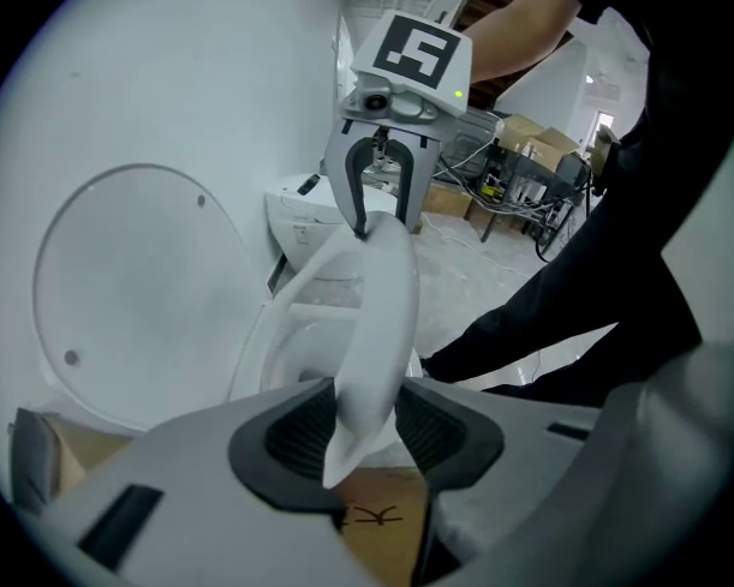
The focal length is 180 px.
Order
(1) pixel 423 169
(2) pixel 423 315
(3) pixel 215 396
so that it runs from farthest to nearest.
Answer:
(2) pixel 423 315 > (3) pixel 215 396 > (1) pixel 423 169

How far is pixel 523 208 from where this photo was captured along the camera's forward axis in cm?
154.5

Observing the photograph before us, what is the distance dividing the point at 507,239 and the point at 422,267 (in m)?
1.363

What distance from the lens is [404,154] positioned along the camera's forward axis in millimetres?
148

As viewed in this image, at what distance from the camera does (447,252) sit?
1398 millimetres

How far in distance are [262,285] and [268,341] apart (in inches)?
5.71

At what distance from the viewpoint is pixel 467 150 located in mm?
1517

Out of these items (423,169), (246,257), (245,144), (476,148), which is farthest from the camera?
(476,148)

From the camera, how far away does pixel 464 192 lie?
5.604 feet

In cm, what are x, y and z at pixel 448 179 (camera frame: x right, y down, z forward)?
(96.1, -134.5, 182.3)

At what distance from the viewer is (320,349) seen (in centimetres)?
54.4

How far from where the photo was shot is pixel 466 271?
127.4cm

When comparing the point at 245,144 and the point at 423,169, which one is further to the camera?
the point at 245,144

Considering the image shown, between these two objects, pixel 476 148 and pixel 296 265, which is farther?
pixel 476 148

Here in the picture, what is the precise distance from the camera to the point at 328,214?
0.761m

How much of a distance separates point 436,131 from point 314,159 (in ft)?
4.907

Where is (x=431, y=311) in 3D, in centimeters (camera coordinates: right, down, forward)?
(37.8, 10.5, 102.0)

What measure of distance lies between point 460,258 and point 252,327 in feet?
4.822

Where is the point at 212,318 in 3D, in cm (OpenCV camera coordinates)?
(-27.4, 4.5, 26.2)

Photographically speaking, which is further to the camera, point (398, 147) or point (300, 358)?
point (300, 358)

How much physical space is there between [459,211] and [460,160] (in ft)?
1.933

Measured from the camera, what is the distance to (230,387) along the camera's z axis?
0.288 meters

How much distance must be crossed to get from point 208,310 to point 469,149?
2451 mm
